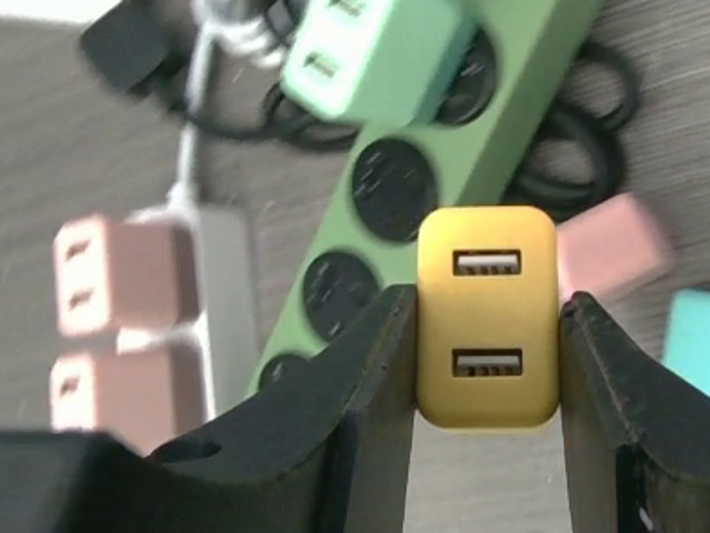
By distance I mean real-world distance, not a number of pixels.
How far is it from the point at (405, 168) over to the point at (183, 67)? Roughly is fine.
approx. 17 centimeters

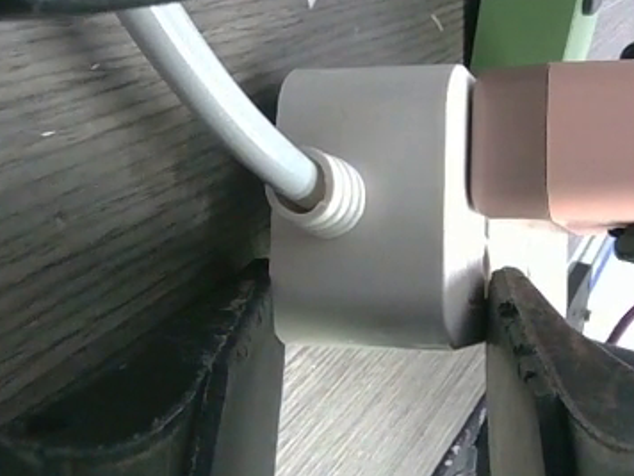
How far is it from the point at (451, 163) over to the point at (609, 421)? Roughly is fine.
approx. 6 centimeters

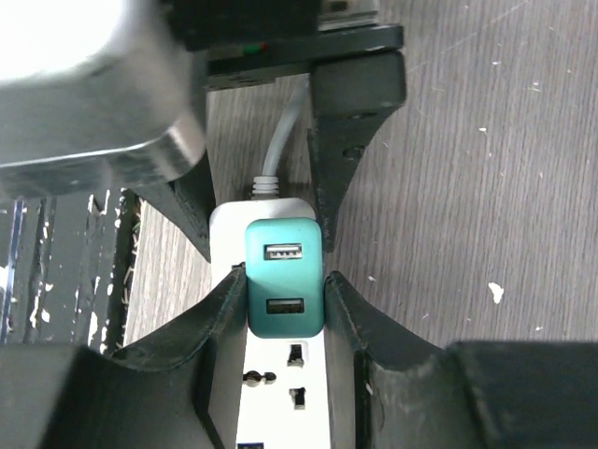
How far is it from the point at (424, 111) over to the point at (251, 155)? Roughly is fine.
approx. 9 centimeters

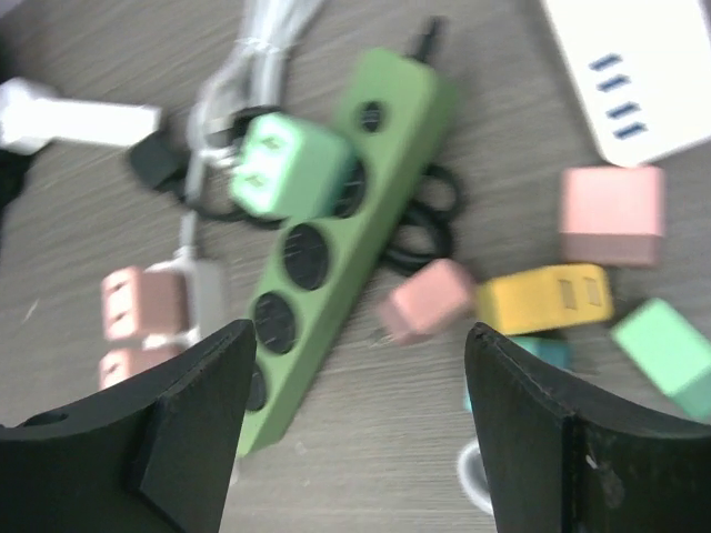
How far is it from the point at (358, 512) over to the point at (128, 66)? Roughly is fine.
approx. 40 centimeters

